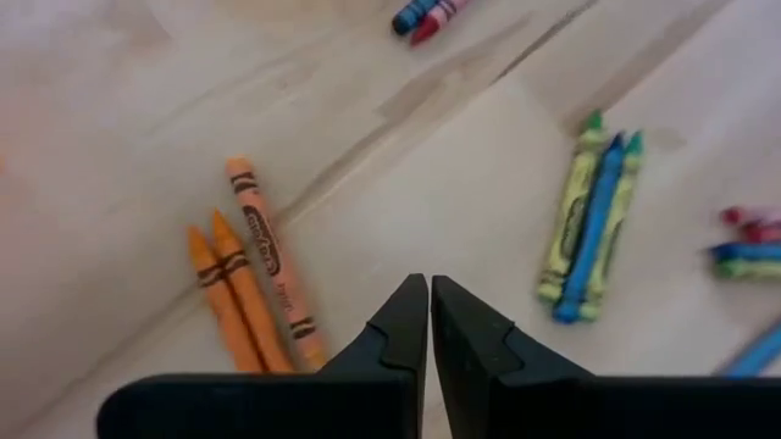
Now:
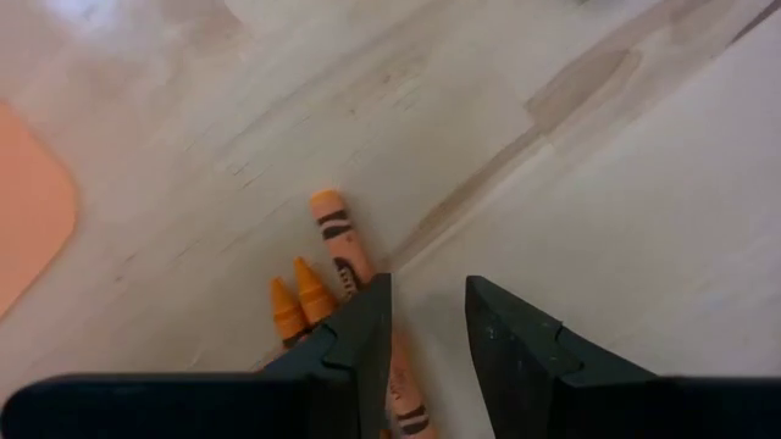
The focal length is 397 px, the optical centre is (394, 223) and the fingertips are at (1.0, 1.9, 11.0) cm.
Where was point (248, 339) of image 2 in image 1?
[166, 278]
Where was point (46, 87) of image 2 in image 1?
out of view
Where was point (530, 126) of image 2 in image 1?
[381, 123]
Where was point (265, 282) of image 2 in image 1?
[182, 228]
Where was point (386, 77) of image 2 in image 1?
[284, 84]
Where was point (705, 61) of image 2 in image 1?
[480, 91]
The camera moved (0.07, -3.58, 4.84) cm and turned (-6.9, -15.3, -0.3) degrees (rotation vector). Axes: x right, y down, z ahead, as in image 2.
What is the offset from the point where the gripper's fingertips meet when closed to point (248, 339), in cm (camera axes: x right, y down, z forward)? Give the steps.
Match in image 1: (166, 278)
Lens distortion: small
Without the rotation = (166, 278) rotated by (6.9, 15.3, 0.3) degrees = (292, 226)
Shift in y = 226 - 339 = -113 px
Pixels from centre = 226 - 223 = 3 px
Depth = (focal length * move down - pixels from centre * move ahead) / shift = (397 * (-3.58) - 3 * 4.84) / (-113) = (-1421.26 - 14.52) / (-113) = -1435.78 / (-113) = 12.7 cm
Right of the camera = (x - centre x) * depth / focal length = (248 - 394) * 12.7 / 397 = -4.7 cm
Down from the camera = (y - centre y) * depth / focal length = (339 - 223) * 12.7 / 397 = 3.7 cm
Offset = (right, down, depth) - fingertips = (-4.7, 3.7, 12.7) - (1.0, 1.9, 11.0) = (-5.7, 1.8, 1.7) cm
Would the fingertips close on that exact spot? no
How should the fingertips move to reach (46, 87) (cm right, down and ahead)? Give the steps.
Match in image 1: out of view, so can't triangulate
Estimated depth ≈ 12.6 cm
Right of the camera ≈ -11.2 cm
Down from the camera ≈ -4.4 cm
Offset = (right, down, depth) - fingertips = (-11.2, -4.4, 12.6) - (1.0, 1.9, 11.0) = (-12.2, -6.3, 1.6) cm
Would the fingertips close on that exact spot? no
